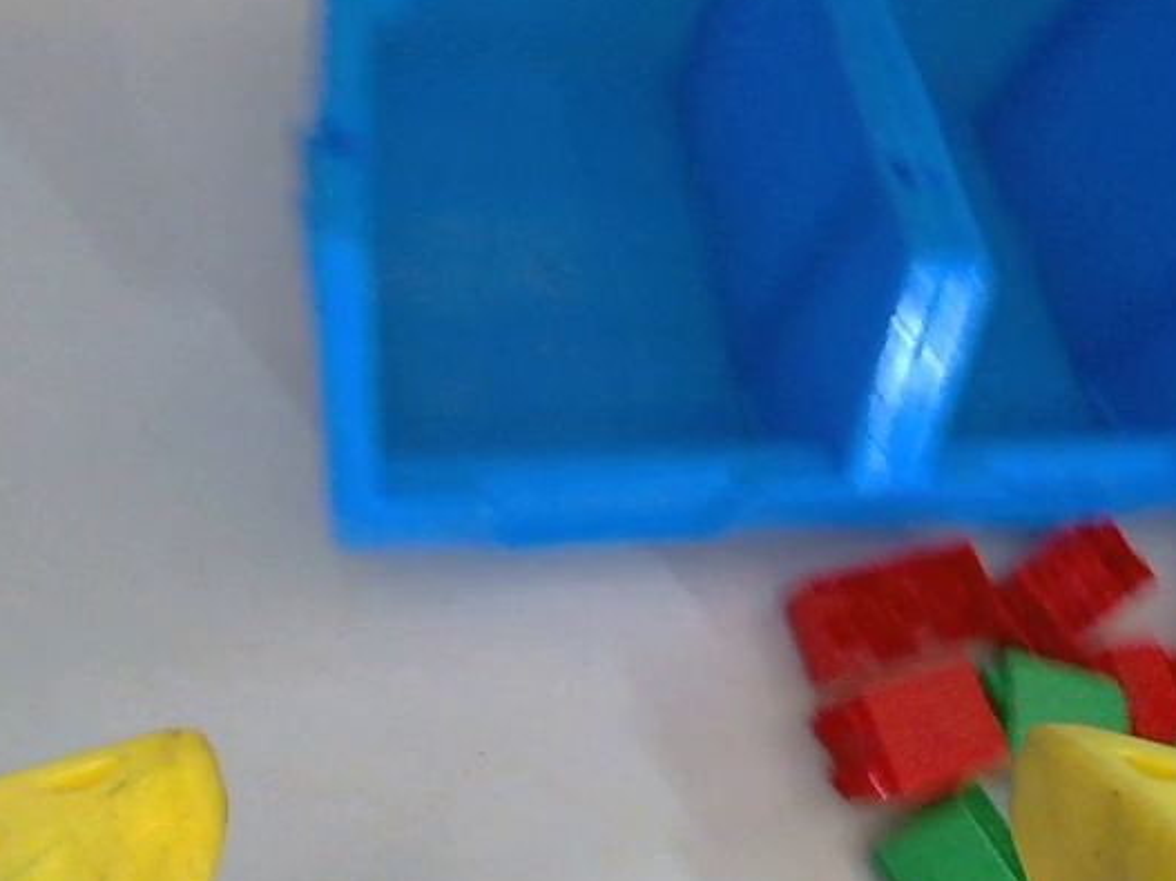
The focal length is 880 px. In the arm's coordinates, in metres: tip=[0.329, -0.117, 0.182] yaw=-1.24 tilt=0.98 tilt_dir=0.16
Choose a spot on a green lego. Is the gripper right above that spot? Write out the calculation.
Green lego: at (949, 859)
Where the gripper would land: (468, 870)
Error right in the image ≈ 0.128 m
Error up in the image ≈ 0.001 m
Image right, in the arm's axes = (cos(yaw), sin(yaw)) = (cos(-1.24), sin(-1.24)) = (0.325, -0.946)
Image up, in the arm's axes = (-sin(yaw), cos(yaw)) = (0.946, 0.325)
Move = error right × image right + error up × image up = 0.128 × (0.325, -0.946) + 0.001 × (0.946, 0.325) = (0.043, -0.121) m
Target = tip + move = (0.329, -0.117) + (0.043, -0.121) = (0.372, -0.238) m
Distance to move = √(0.043² + (-0.121)²) = 0.128 m
Lined up (within 0.02 m)? 0.128 ≥ 0.02, so no
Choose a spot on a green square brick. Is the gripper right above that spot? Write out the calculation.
Green square brick: at (1034, 692)
Where the gripper would land: (468, 870)
Error right in the image ≈ 0.161 m
Error up in the image ≈ 0.047 m
Image right, in the arm's axes = (cos(yaw), sin(yaw)) = (cos(-1.24), sin(-1.24)) = (0.325, -0.946)
Image up, in the arm's axes = (-sin(yaw), cos(yaw)) = (0.946, 0.325)
Move = error right × image right + error up × image up = 0.161 × (0.325, -0.946) + 0.047 × (0.946, 0.325) = (0.097, -0.137) m
Target = tip + move = (0.329, -0.117) + (0.097, -0.137) = (0.426, -0.254) m
Distance to move = √(0.097² + (-0.137)²) = 0.168 m
Lined up (within 0.02 m)? 0.168 ≥ 0.02, so no
